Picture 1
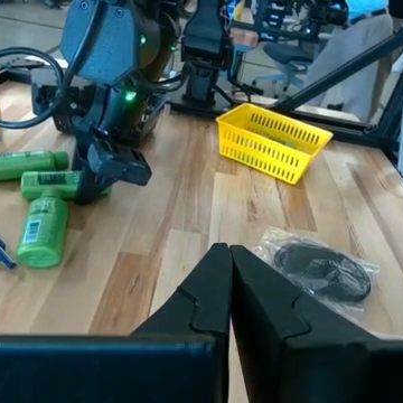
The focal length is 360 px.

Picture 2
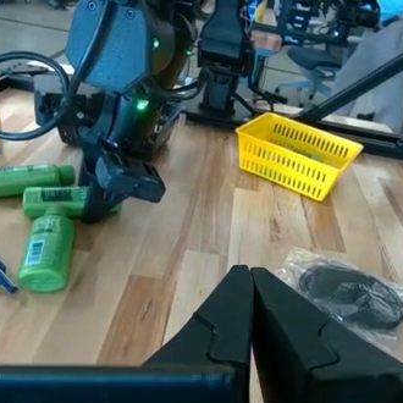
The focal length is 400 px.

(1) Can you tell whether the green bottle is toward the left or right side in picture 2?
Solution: Left.
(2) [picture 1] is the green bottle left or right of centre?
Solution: Left.
